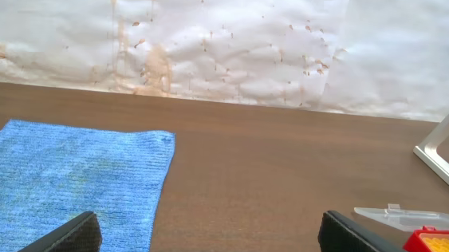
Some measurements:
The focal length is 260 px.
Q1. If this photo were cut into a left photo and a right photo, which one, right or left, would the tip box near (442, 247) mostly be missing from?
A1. Left.

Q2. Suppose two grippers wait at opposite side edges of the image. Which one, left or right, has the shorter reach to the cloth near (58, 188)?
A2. Left.

